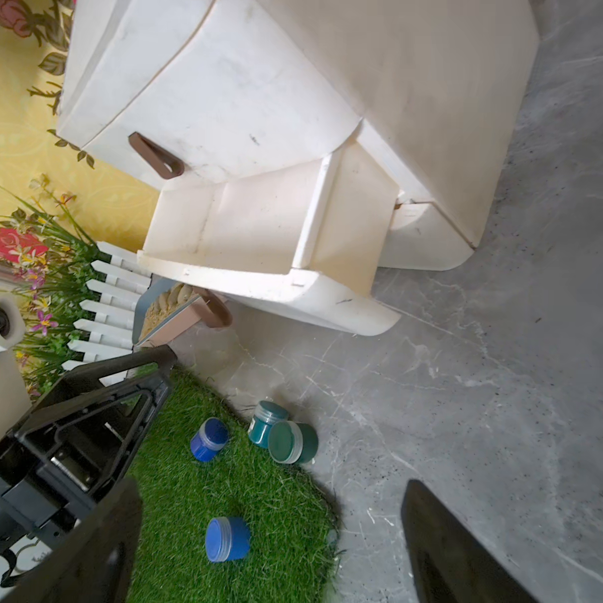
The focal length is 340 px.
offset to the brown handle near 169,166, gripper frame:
7.0 centimetres left / 6.1 centimetres up / 19.3 centimetres forward
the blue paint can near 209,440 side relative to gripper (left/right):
left
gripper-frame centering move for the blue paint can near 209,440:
6.2 centimetres left / 20.3 centimetres down
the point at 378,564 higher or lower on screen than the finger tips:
lower
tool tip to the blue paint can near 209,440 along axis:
20.5 centimetres
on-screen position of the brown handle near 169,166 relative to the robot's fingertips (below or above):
above
